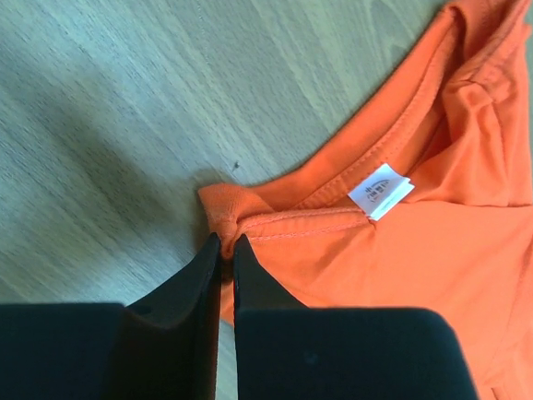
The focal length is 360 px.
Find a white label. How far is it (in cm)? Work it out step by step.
Position in the image: (384, 188)
Opposite edges: (361, 208), (399, 175)
Span in pixels = √((399 − 361)² + (208 − 175)²) = 50 px
Physical span ≈ 2.8 cm
Depth = focal length × physical span / span in pixels = 360 × 2.8 / 50 = 20.2 cm
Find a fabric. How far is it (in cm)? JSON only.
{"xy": [450, 252], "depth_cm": 23.9}
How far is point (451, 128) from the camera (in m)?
0.205
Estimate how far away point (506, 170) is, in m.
0.227
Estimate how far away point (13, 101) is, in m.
0.126
